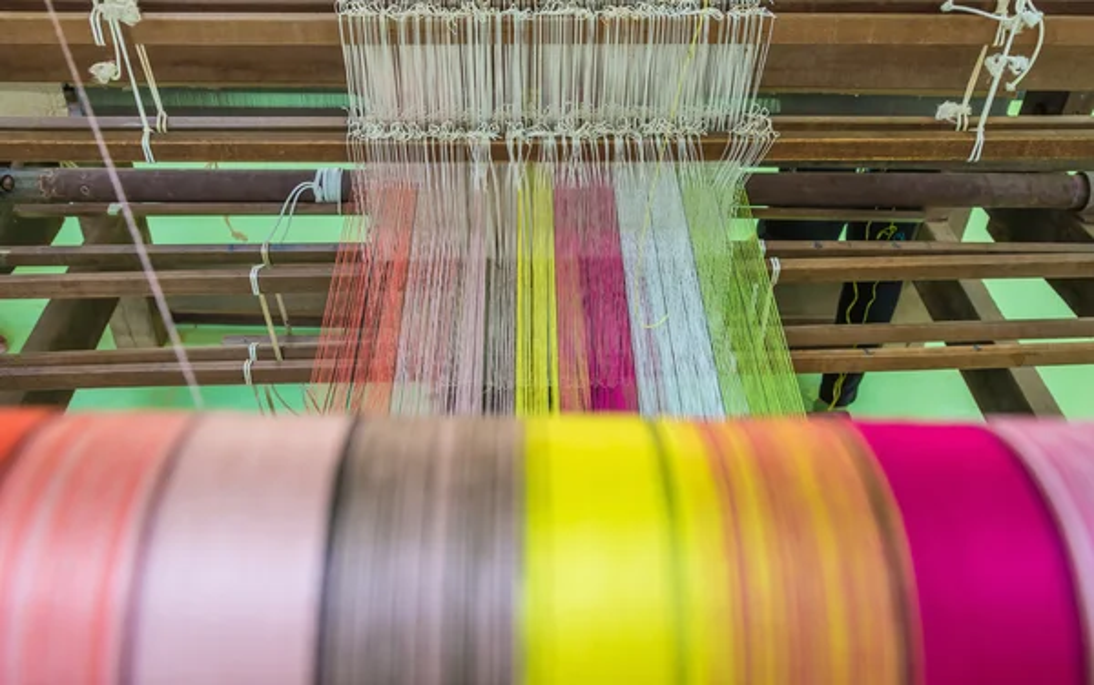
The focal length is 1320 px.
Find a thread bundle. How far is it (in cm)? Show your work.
Pixel: (553, 297)
Opposite edges: (330, 297), (772, 301)
Size in pixels = sqrt((772 - 330)^2 + (301 - 297)^2) = 442 px
Real size: about 50.0 cm
Distance from the camera = focal length * real size / size in pixels = 1320 * 50.0 / 442 = 149.3 cm
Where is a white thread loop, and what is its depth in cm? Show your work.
Pixel: (248, 372)
Opposite edges: (248, 345), (259, 412)
Size in pixels = sqrt((259 - 248)^2 + (412 - 345)^2) = 68 px
Real size: about 8.5 cm
Distance from the camera = focal length * real size / size in pixels = 1320 * 8.5 / 68 = 165.0 cm
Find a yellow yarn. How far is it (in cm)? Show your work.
Pixel: (536, 297)
Opposite edges: (535, 166), (536, 414)
Size in pixels = sqrt((536 - 535)^2 + (414 - 166)^2) = 248 px
Real size: about 28.1 cm
Distance from the camera = focal length * real size / size in pixels = 1320 * 28.1 / 248 = 149.6 cm
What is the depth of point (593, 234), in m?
1.56
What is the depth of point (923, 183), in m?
1.72
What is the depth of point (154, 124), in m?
1.51
